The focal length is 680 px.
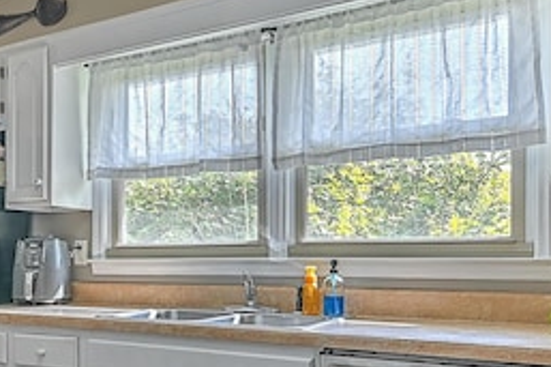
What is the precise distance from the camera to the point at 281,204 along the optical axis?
2.79 meters

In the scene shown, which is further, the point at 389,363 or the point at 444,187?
the point at 444,187

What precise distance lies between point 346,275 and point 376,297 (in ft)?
0.47

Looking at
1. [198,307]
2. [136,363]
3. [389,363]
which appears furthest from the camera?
[198,307]

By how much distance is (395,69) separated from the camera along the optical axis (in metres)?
2.53

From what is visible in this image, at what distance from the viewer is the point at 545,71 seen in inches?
91.6

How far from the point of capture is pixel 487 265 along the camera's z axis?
2.35 metres

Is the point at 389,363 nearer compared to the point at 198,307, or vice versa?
the point at 389,363

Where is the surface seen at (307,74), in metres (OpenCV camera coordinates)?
(0.11, -0.40, 2.68)

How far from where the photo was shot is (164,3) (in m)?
2.98

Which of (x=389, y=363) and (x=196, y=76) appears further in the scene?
(x=196, y=76)

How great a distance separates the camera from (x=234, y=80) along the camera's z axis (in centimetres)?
286

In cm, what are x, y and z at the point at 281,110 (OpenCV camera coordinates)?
(1, -27, 272)

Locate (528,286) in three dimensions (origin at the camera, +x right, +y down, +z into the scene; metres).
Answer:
(0.81, 0.34, 2.31)

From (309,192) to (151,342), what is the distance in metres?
0.93

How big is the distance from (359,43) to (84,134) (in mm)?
1353

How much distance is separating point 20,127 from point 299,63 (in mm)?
1380

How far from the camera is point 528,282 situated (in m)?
2.31

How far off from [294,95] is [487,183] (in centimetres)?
77

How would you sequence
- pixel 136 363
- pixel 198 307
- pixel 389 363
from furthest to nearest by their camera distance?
pixel 198 307 → pixel 136 363 → pixel 389 363

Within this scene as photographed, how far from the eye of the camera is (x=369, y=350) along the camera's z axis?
189cm

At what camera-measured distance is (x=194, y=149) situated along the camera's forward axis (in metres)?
2.89

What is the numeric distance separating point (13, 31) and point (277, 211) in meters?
1.69
